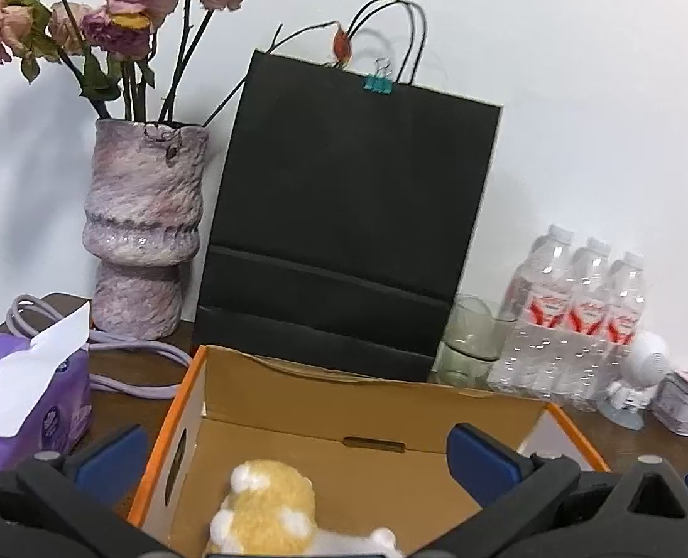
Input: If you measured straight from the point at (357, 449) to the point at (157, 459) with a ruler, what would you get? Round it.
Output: roughly 22 cm
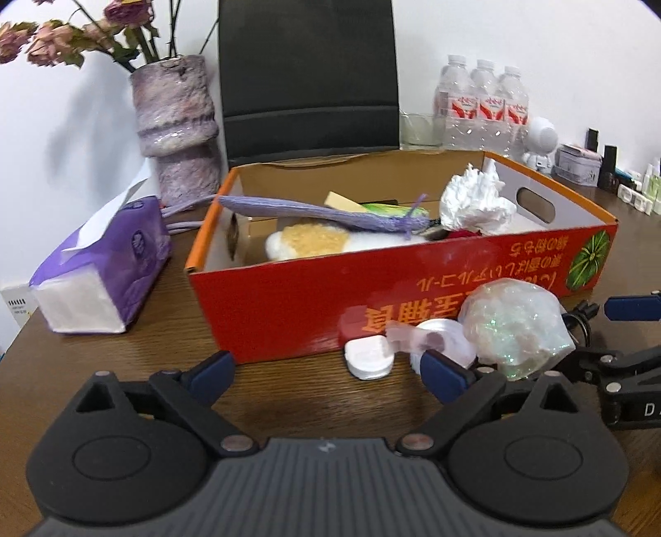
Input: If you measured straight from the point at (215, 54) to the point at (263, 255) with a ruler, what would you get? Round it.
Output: roughly 39 cm
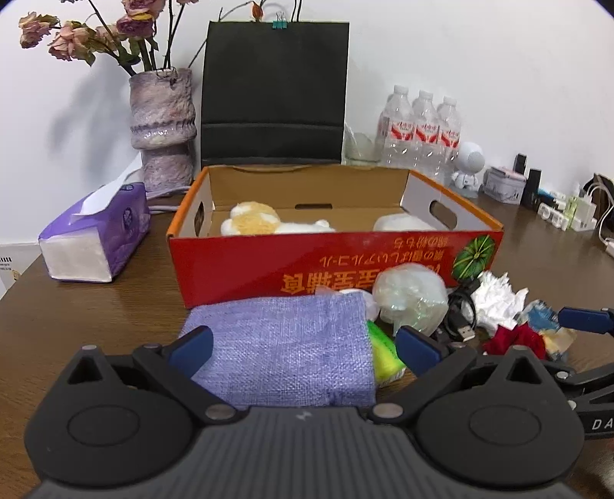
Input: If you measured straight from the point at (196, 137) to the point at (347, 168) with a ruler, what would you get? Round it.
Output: roughly 33 cm
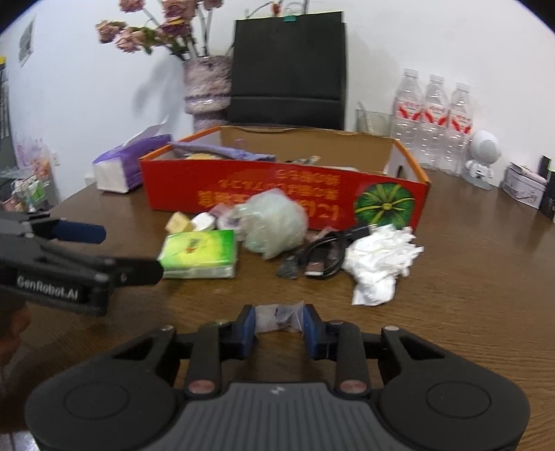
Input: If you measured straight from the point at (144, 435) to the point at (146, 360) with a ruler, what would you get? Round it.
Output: roughly 3 cm
